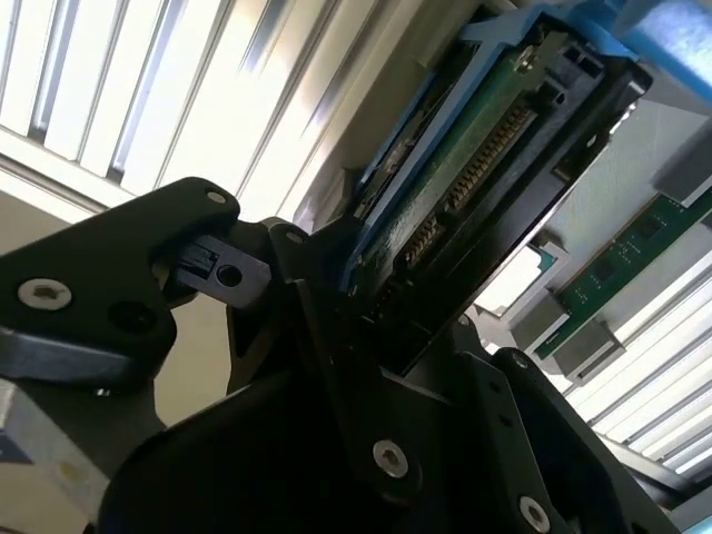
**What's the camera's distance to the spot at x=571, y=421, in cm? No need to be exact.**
10 centimeters.

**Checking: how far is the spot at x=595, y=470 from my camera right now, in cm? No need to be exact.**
9 centimeters.

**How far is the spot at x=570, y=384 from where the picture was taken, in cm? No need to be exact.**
31 centimeters.

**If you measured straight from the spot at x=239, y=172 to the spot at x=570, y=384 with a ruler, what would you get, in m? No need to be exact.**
0.26 meters.

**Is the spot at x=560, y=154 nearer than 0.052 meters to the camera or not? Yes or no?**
No.

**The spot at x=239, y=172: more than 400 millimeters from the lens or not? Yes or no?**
No.

